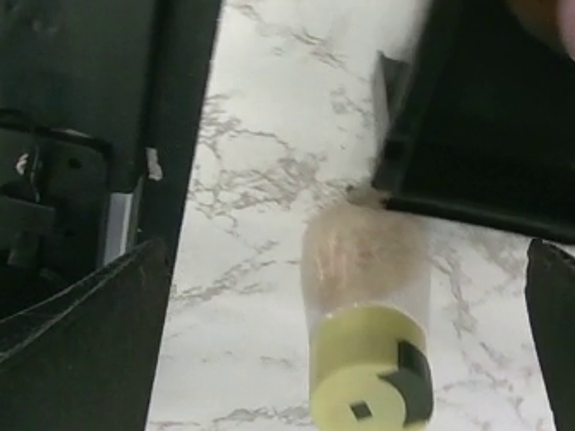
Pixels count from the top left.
farther from camera: the surface at (23, 407) or the jar at (366, 339)? -> Farther: the jar at (366, 339)
farther from camera: the surface at (326, 194) or the surface at (124, 395)? -> Farther: the surface at (326, 194)
farther from camera: the surface at (232, 277) or the surface at (69, 385)? -> Farther: the surface at (232, 277)
farther from camera: the surface at (472, 361) or the surface at (35, 12)? -> Farther: the surface at (472, 361)
Any idea how far the jar at (366, 339) is from the surface at (69, 385)? Round it. -> Roughly 17 cm.
